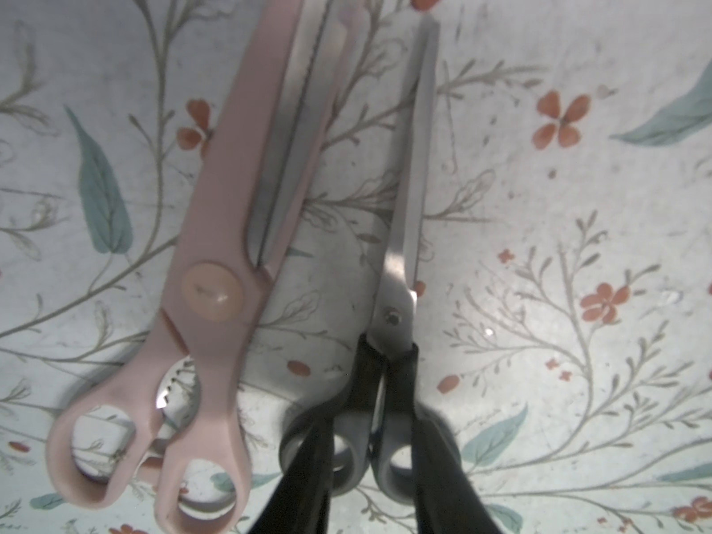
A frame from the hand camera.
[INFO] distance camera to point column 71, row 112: 0.075 m.
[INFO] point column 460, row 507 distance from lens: 0.060 m.
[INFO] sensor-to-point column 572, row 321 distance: 0.084 m.
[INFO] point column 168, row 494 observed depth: 0.119 m.
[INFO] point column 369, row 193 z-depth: 0.076 m.
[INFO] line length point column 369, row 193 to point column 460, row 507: 0.068 m.
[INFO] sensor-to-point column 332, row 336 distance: 0.094 m.
